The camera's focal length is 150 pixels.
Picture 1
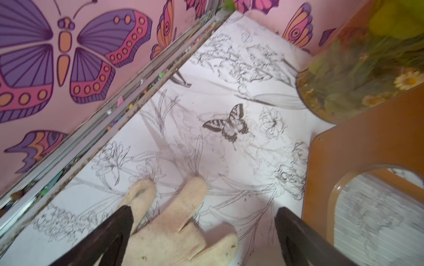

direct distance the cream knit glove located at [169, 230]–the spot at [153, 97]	0.186 m.
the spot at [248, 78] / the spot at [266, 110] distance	0.076 m.
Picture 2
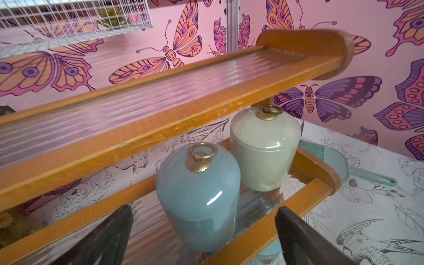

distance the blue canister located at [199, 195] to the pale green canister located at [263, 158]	0.079 m.
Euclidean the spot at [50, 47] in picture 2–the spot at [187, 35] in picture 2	0.375 m.
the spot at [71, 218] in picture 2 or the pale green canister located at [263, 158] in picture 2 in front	The pale green canister located at [263, 158] in picture 2.
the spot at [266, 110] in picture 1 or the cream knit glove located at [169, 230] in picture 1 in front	The cream knit glove located at [169, 230] in picture 1.
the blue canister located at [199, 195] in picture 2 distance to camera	0.114 m.
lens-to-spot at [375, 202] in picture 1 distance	0.251 m.
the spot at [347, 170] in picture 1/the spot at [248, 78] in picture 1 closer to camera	The spot at [347, 170] in picture 1.
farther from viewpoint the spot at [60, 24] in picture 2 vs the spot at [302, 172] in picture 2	The spot at [60, 24] in picture 2.
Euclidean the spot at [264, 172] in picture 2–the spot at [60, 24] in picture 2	0.492 m.
